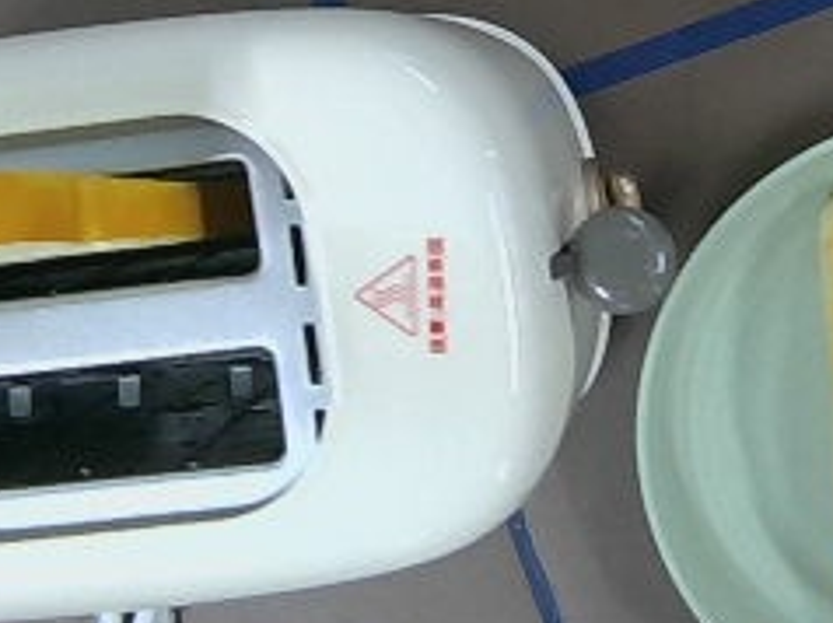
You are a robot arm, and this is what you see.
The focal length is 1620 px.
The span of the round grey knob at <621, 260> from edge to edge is 2 cm.
